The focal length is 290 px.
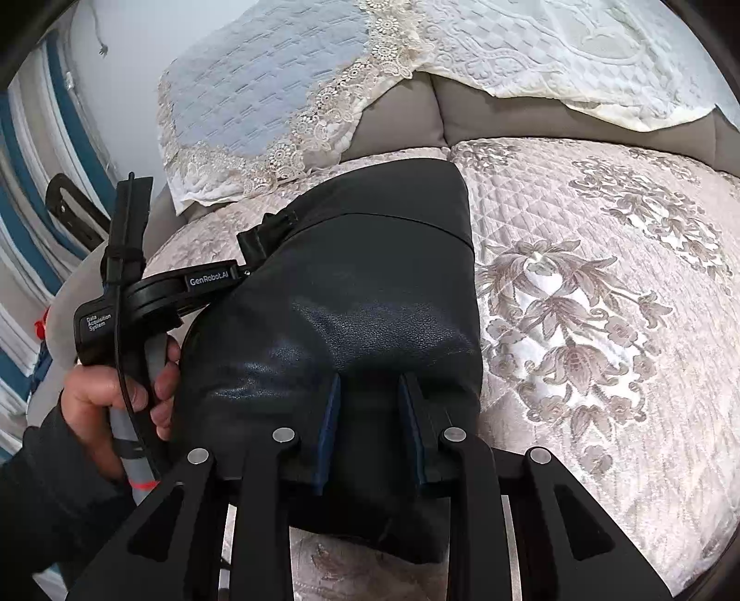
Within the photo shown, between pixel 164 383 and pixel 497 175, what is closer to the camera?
pixel 164 383

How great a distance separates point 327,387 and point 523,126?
52.5 centimetres

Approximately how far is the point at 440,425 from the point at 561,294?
0.14 metres

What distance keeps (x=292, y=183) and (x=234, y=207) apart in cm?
13.5

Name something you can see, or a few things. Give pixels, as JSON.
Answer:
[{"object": "lace-trimmed throws", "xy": [259, 110]}]

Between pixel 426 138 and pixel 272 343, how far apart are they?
0.51m

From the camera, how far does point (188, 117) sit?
0.48 metres

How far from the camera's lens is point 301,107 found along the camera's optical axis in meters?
0.42

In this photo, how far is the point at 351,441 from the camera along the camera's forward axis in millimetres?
95

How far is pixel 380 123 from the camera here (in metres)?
0.44

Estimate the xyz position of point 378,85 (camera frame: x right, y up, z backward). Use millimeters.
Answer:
(16, 394, -385)

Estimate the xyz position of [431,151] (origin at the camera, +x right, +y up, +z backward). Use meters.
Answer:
(0.112, 0.283, -0.444)

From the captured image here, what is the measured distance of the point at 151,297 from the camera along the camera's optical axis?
10.6 centimetres

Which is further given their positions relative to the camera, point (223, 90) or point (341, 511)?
point (223, 90)

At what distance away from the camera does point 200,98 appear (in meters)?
0.45

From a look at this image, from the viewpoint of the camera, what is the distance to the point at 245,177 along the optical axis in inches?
20.49

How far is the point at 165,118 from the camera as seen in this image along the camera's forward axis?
495 mm

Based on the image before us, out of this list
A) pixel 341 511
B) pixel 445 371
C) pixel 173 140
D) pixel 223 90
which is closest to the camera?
pixel 341 511
